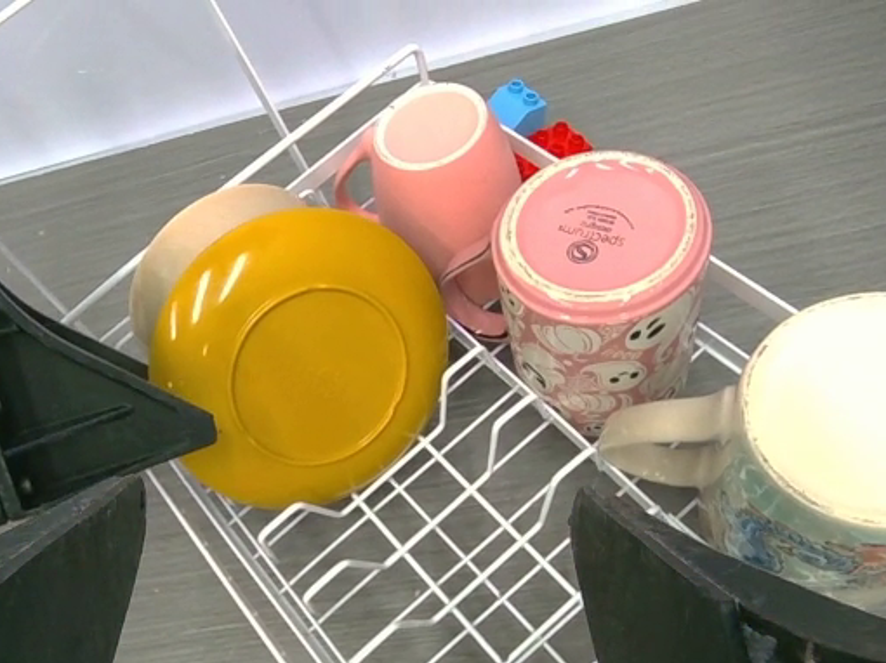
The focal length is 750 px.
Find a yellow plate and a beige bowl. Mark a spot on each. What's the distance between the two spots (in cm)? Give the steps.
Yellow plate: at (299, 339), depth: about 33.9 cm
Beige bowl: at (231, 207), depth: about 34.5 cm
Offset across the image: about 6.9 cm
Depth offset = 34.5 - 33.9 = 0.6 cm
Straight-line distance = sqrt(offset across the image^2 + depth offset^2) = sqrt(6.9^2 + 0.6^2) = 6.9 cm
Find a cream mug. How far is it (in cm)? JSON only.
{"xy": [867, 438], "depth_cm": 21.4}
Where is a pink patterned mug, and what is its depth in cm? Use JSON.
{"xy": [600, 243], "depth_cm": 29.9}
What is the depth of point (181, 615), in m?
0.454
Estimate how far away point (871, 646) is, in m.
0.071
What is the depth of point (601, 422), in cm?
36.5
